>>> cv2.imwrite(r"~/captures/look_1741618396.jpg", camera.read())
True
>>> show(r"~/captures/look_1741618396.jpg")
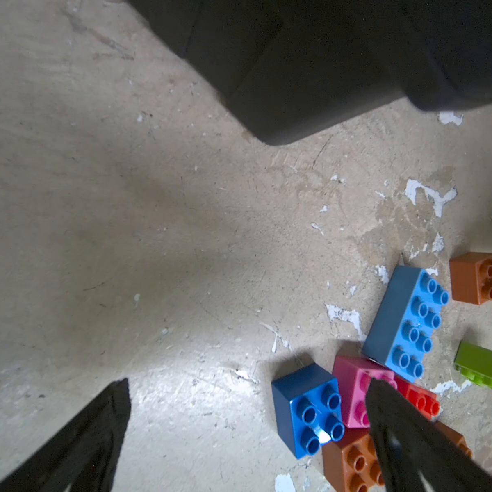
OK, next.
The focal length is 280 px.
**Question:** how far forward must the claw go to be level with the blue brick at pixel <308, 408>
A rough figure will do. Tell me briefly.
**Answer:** About 1 inch, forward only.

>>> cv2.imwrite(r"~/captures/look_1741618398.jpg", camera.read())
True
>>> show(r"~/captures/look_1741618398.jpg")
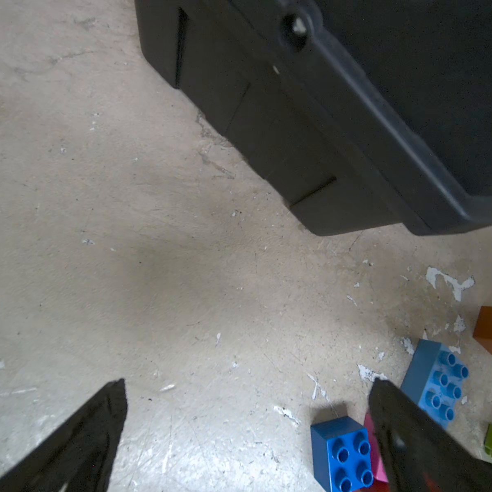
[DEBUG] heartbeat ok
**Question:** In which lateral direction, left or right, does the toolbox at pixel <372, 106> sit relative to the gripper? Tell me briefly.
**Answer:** Right, as far as I can tell.

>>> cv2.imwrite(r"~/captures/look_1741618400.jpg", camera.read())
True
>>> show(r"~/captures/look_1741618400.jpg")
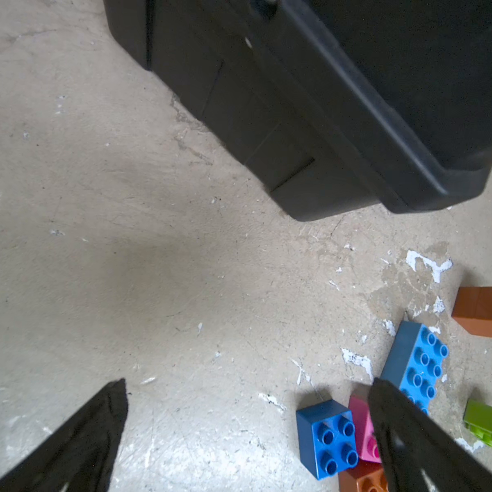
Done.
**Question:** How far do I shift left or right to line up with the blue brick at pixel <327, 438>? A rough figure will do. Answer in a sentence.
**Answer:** It's 2 inches to the right.

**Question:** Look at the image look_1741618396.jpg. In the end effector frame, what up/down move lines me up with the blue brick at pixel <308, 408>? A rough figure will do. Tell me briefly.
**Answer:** Estimate: 2 inches down.

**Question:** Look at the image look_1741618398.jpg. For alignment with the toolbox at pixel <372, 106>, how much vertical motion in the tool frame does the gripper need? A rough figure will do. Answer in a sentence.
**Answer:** Jog 3 inches up.

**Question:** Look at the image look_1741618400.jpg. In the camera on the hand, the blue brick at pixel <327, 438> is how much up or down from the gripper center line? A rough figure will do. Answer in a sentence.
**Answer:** The blue brick at pixel <327, 438> is 4 inches down.

